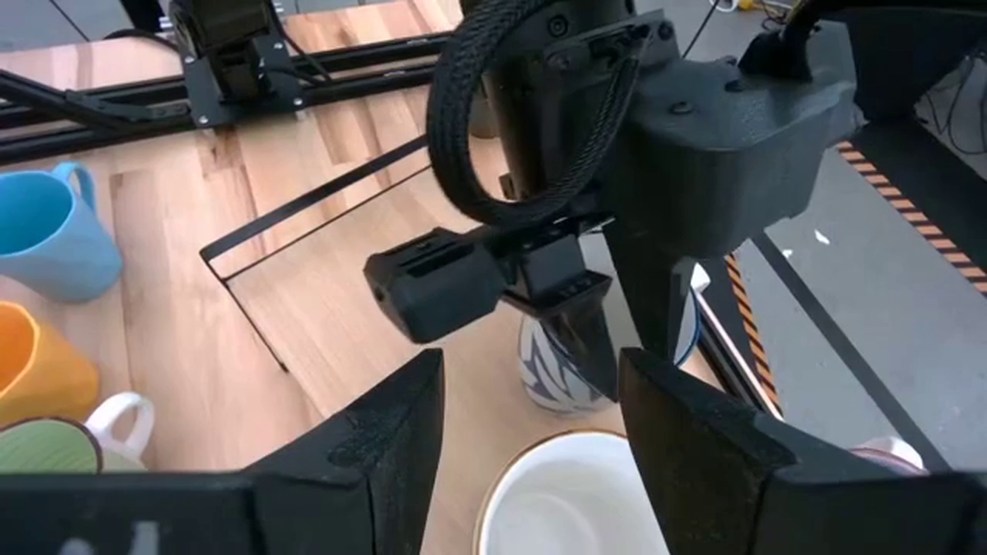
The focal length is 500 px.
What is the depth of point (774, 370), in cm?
145.2
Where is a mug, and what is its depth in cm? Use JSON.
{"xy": [59, 255], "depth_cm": 41.5}
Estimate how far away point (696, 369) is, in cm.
51.9
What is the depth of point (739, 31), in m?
2.36
